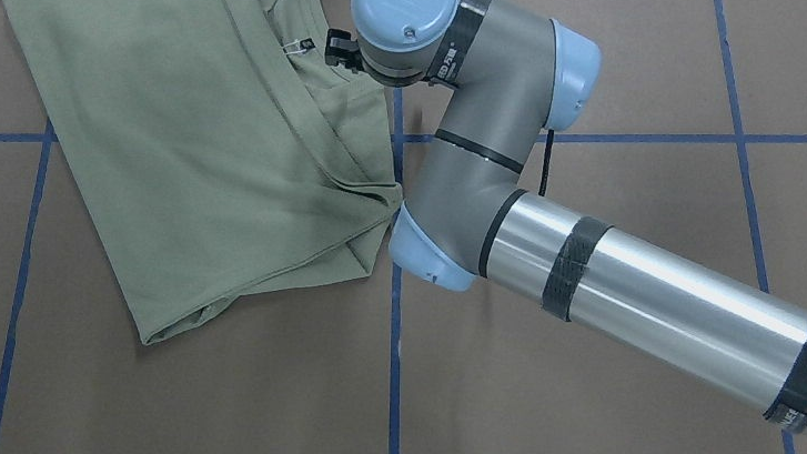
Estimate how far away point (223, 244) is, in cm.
83.2
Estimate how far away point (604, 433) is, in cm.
78.6
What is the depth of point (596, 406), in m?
0.793
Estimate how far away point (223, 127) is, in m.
0.893
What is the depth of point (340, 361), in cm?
80.7
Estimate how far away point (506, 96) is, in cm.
57.9
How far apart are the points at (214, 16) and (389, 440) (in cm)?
54.6
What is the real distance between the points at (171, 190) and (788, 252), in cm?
67.8
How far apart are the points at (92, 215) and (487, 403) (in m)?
0.475
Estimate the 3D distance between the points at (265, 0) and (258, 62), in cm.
9.5
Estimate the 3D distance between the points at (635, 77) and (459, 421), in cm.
46.2
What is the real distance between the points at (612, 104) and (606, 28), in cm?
11.1
